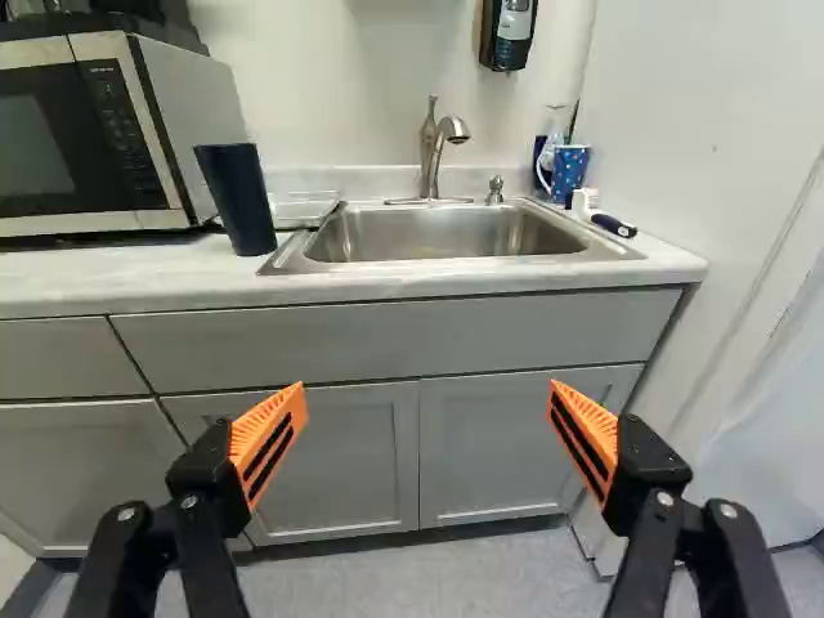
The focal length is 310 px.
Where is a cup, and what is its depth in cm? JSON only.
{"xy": [237, 198], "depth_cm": 49.2}
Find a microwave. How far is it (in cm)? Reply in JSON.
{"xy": [84, 130], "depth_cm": 48.0}
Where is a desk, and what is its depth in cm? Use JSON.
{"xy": [130, 273], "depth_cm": 48.7}
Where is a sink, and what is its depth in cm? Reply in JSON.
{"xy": [431, 234], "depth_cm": 89.2}
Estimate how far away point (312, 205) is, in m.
0.855
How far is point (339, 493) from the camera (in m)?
0.720
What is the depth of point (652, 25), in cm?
57.8
